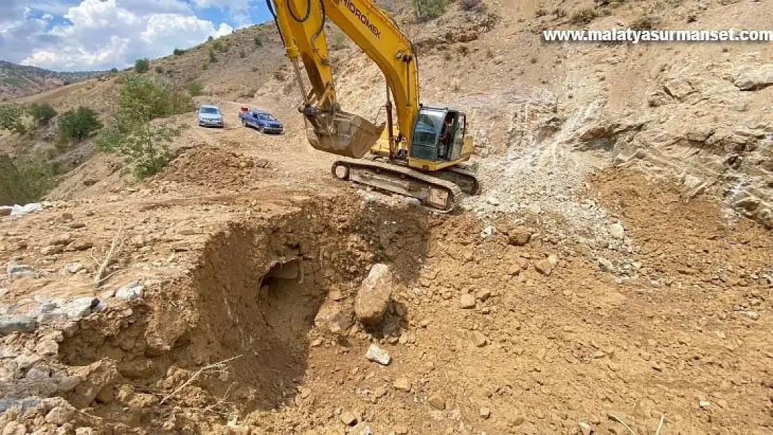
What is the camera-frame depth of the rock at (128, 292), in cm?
409.0
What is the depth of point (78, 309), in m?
3.719
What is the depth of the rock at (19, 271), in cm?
428.1
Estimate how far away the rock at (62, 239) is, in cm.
507.4
